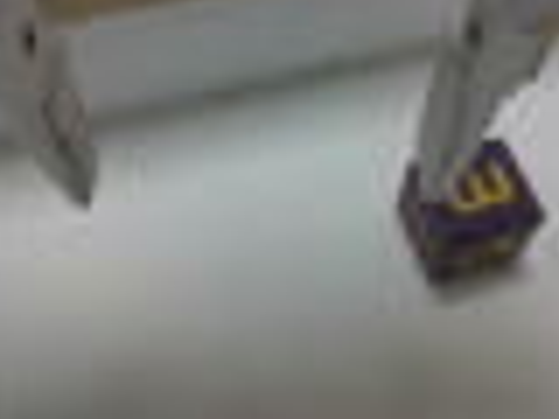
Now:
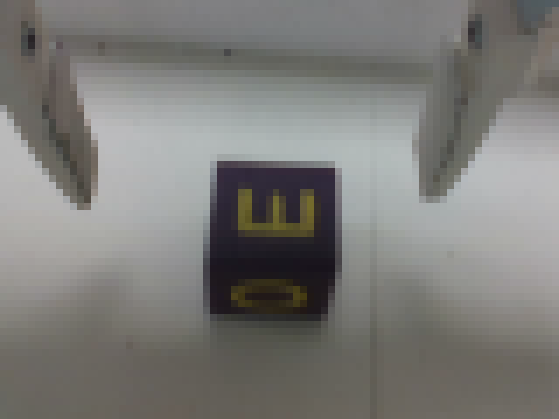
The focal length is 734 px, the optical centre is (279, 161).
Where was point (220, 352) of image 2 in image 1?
[452, 309]
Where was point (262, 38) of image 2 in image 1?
[361, 48]
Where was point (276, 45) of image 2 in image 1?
[371, 50]
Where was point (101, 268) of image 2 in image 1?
[329, 276]
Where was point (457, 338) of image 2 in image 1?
out of view
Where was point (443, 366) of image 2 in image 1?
out of view
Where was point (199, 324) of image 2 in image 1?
[425, 293]
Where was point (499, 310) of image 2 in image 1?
out of view
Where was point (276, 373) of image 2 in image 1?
[500, 310]
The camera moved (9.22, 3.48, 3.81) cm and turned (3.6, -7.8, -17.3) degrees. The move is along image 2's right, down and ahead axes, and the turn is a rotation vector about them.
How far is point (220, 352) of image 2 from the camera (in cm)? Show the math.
Match in image 1: (452, 309)
Lens distortion: small
With the camera's turn undone = (452, 309) rotated by (-3.6, 7.8, 17.3) degrees = (501, 427)
Parallax in x = 501 - 220 = 281 px
Pixels from centre = 501 - 279 = 222 px
Depth = (focal length × move right - pixels from centre × move ahead) / parallax = (734 × 9.22 - 222 × 3.81) / 281 = (6767.48 - 845.82) / 281 = 5921.66 / 281 = 21.1 cm
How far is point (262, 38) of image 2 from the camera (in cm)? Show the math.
Match in image 1: (361, 48)
Lens distortion: small
With the camera's turn undone = (361, 48) rotated by (-3.6, 7.8, 17.3) degrees = (486, 137)
Parallax in x = 486 - 262 = 224 px
Pixels from centre = 486 - 279 = 207 px
Depth = (focal length × move right - pixels from centre × move ahead) / parallax = (734 × 9.22 - 207 × 3.81) / 224 = (6767.48 - 788.67) / 224 = 5978.81 / 224 = 26.7 cm
